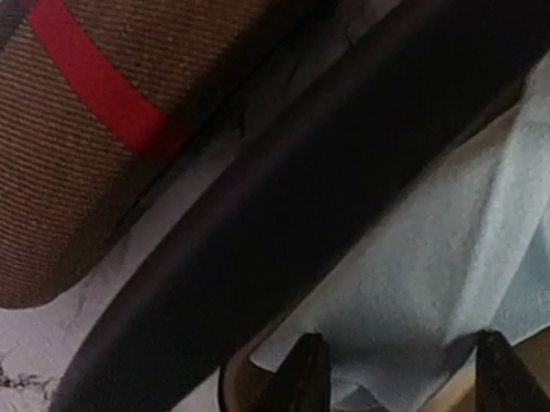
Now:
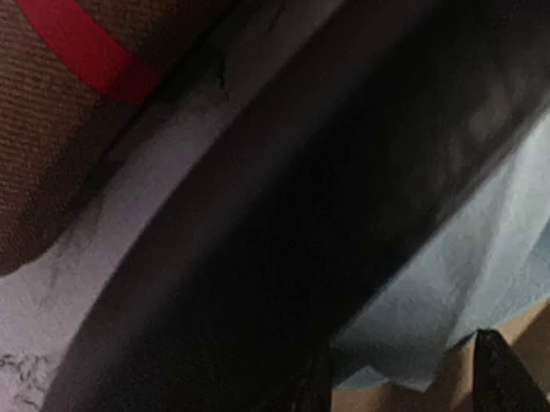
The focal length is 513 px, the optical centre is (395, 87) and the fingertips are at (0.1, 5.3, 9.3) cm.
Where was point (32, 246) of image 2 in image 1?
[66, 280]
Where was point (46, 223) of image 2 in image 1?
[80, 260]
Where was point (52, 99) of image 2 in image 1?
[92, 154]
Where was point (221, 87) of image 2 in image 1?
[242, 135]
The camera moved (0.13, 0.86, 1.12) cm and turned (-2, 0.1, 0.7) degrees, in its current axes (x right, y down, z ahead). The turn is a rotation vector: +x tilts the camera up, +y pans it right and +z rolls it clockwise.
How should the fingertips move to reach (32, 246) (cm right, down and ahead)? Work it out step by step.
Match in image 1: (66, 280)
Lens distortion: too large to triangulate
Estimated depth ≈ 8.4 cm
Right of the camera ≈ -7.5 cm
Down from the camera ≈ 3.3 cm
From the fingertips = (right, down, depth) − fingertips = (-7.5, 3.3, 8.4) − (0.1, 5.3, 9.3) = (-7.6, -2.0, -0.9) cm
If I closed now, would that point be between the fingertips? no
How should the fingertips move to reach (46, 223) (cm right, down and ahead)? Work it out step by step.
Match in image 1: (80, 260)
Lens distortion: too large to triangulate
Estimated depth ≈ 8.3 cm
Right of the camera ≈ -6.9 cm
Down from the camera ≈ 2.7 cm
From the fingertips = (right, down, depth) − fingertips = (-6.9, 2.7, 8.3) − (0.1, 5.3, 9.3) = (-7.0, -2.6, -1.0) cm
If I closed now, would that point be between the fingertips? no
